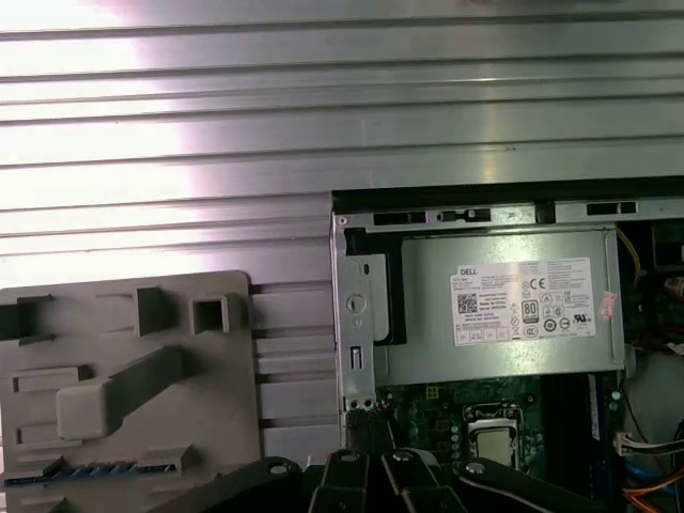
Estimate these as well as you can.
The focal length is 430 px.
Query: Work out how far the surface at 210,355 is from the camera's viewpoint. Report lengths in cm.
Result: 36.6 cm
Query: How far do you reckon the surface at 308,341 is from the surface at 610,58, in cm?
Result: 38.3 cm
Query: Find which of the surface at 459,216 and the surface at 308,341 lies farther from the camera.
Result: The surface at 308,341
